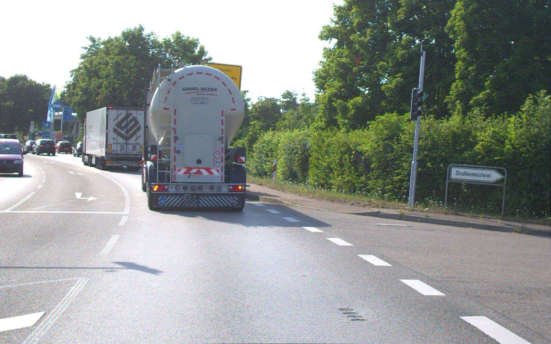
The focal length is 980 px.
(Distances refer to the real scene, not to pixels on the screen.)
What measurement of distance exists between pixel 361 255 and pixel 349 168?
1742 cm

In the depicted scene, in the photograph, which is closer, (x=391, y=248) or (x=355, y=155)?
(x=391, y=248)

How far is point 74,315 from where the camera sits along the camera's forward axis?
9.41 meters

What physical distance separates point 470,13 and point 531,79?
3.22 metres

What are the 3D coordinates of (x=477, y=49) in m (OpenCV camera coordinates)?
(6.54, -3.81, 31.58)

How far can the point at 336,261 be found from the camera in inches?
562

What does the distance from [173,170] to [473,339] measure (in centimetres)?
1714

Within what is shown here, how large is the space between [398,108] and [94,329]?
2963cm

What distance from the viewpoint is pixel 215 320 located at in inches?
357

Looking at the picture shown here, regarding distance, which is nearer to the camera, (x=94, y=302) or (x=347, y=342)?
(x=347, y=342)

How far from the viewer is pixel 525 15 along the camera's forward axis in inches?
1193

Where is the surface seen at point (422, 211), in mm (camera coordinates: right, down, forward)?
(3983, 1149, 26305)

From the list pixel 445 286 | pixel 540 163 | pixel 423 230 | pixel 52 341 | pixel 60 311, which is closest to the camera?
pixel 52 341

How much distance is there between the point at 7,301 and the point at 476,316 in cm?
470

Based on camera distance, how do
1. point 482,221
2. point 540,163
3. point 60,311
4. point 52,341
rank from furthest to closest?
point 540,163 → point 482,221 → point 60,311 → point 52,341

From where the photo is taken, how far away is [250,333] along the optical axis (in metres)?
8.42

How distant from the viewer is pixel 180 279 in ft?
39.3

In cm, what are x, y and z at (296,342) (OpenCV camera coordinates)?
(19, 142, 808)

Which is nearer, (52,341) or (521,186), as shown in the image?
(52,341)

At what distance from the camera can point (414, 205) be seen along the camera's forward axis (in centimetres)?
2782

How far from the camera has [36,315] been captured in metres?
9.25

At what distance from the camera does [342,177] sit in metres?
33.0

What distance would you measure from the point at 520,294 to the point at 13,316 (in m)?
5.76
